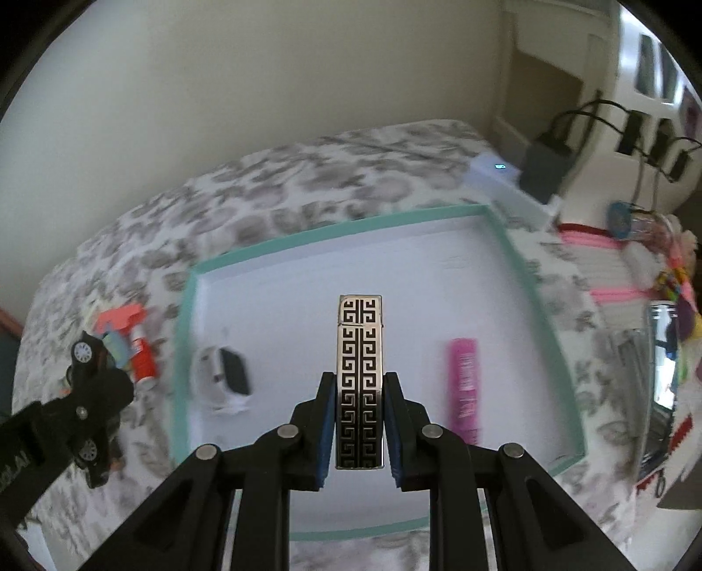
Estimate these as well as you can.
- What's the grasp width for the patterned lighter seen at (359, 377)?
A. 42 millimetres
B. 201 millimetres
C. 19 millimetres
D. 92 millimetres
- C
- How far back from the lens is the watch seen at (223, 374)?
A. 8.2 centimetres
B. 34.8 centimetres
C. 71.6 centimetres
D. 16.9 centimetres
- D
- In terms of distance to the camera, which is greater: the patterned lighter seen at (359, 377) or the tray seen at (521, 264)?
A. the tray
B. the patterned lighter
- A
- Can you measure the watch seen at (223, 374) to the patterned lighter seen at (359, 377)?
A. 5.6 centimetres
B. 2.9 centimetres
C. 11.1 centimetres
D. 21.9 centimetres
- C
